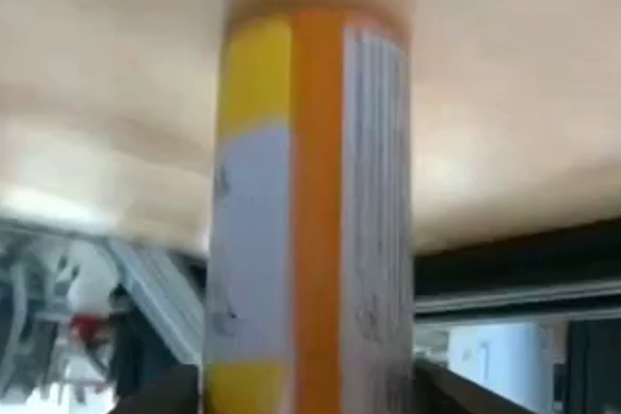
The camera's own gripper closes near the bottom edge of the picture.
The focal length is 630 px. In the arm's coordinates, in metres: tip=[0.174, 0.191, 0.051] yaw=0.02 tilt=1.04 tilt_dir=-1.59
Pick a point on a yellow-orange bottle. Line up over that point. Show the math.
Yellow-orange bottle: at (311, 238)
Spot straight below the gripper: (338, 60)
Error right in the image ≈ -0.005 m
Error up in the image ≈ 0.022 m, ignoring height (the point only appears below the landing spot because of the viewpoint)
Image right, in the arm's axes = (cos(yaw), sin(yaw)) = (cos(0.02), sin(0.02)) = (1.000, 0.020)
Image up, in the arm's axes = (-sin(yaw), cos(yaw)) = (-0.020, 1.000)
Move = error right × image right + error up × image up = -0.005 × (1.000, 0.020) + 0.022 × (-0.020, 1.000) = (-0.005, 0.022) m
Goal = tip + move = (0.174, 0.191) + (-0.005, 0.022) = (0.169, 0.213) m
Length of the move = √((-0.005)² + 0.022²) = 0.023 m
Lined up to begin with (within 0.02 m)? 0.023 ≥ 0.02, so no
